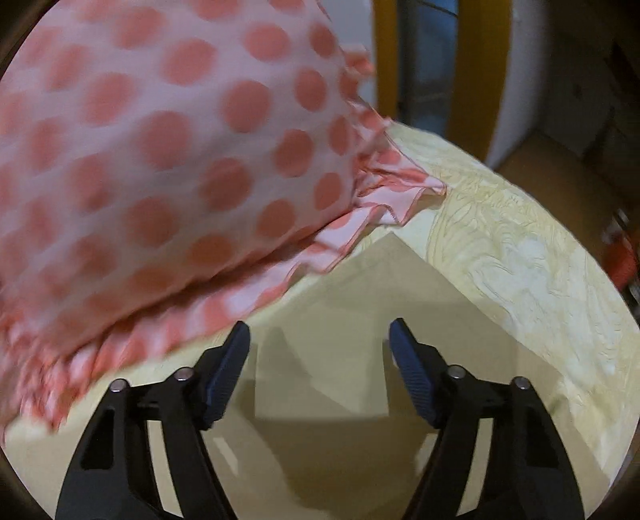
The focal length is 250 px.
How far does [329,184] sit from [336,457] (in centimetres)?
16.2

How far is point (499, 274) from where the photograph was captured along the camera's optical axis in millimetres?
148

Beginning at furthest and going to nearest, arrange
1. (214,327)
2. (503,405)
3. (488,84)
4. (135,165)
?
(488,84)
(214,327)
(135,165)
(503,405)

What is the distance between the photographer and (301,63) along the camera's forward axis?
9.6cm

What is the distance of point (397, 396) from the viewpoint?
0.11 meters

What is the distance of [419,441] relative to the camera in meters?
0.10

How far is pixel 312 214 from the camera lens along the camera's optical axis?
0.529 ft

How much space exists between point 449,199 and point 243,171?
0.18m

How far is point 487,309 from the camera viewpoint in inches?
5.31

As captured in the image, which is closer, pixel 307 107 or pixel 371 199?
pixel 307 107

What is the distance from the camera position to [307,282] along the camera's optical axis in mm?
165

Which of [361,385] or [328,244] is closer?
[361,385]

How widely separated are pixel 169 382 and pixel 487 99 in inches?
55.42

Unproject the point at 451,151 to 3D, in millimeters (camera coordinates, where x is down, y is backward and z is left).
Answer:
(-133, -249, -161)

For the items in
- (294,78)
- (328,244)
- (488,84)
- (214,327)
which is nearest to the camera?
(294,78)

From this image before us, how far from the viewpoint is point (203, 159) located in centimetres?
9.2

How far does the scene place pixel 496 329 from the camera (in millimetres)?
126

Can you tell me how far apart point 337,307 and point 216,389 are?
94mm

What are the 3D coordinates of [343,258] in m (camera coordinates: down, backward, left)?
(-0.001, -0.171, -0.016)

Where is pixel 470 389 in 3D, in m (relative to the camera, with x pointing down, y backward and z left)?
(0.042, -0.061, -0.049)

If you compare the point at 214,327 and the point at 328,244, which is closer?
the point at 214,327

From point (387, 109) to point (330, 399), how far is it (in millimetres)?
490

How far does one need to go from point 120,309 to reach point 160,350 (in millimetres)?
45
